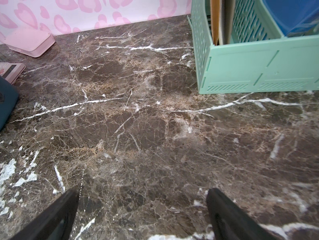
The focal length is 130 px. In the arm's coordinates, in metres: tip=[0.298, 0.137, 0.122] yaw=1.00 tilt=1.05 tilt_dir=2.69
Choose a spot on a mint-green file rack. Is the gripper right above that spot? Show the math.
Mint-green file rack: pixel (261, 68)
Where the gripper would land: (157, 205)
Gap right in the picture: about 0.167 m
Gap up in the picture: about 0.157 m
Picture right, in the arm's axes = (cos(yaw), sin(yaw)) = (cos(1.00), sin(1.00)) = (0.540, 0.841)
Picture up, in the arm's axes = (-sin(yaw), cos(yaw)) = (-0.841, 0.540)
Move = gap right * picture right + gap up * picture up = 0.167 * (0.540, 0.841) + 0.157 * (-0.841, 0.540) = (-0.042, 0.225) m
Goal = tip + move = (0.298, 0.137) + (-0.042, 0.225) = (0.256, 0.362) m
Distance to move = sqrt((-0.042)^2 + 0.225^2) = 0.229 m
Lined up (within 0.02 m)? 0.229 >= 0.02, so no
